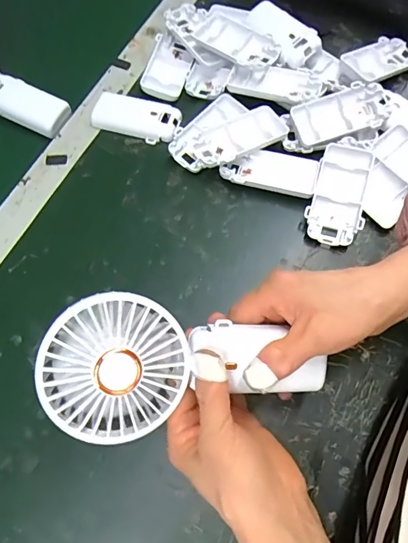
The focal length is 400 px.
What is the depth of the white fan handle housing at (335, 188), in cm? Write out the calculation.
Opposite edges: (354, 145), (326, 245)
Physical size ≈ 9.9 cm
Apparent size = √((354 - 326)² + (245 - 145)²) = 104 px
Distance = focal length · physical size / apparent size = 400 · 9.9 / 104 = 38.1 cm
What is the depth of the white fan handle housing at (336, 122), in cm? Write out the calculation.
Opposite edges: (282, 143), (392, 104)
Physical size ≈ 11.7 cm
Apparent size = √((392 - 282)² + (143 - 104)²) = 117 px
Distance = focal length · physical size / apparent size = 400 · 11.7 / 117 = 40.0 cm
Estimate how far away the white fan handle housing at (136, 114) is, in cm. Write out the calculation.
Opposite edges: (93, 108), (177, 129)
Physical size ≈ 9.3 cm
Apparent size = √((177 - 93)² + (129 - 108)²) = 87 px
Distance = focal length · physical size / apparent size = 400 · 9.3 / 87 = 42.8 cm
